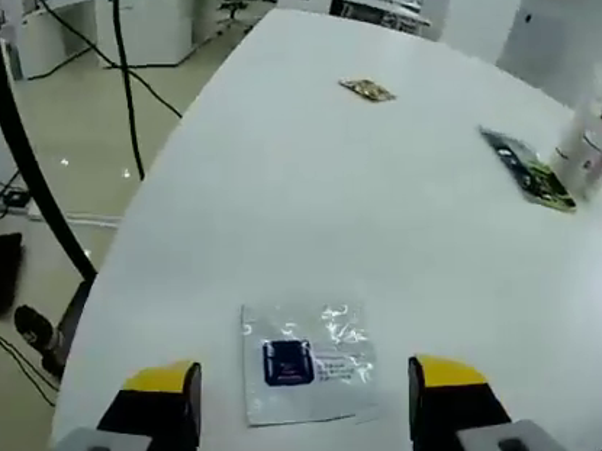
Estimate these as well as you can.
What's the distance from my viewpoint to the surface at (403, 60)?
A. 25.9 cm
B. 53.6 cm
B
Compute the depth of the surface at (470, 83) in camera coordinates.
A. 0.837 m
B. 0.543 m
B
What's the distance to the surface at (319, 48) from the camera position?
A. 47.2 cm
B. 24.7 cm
A
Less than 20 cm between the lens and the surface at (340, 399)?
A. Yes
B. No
A
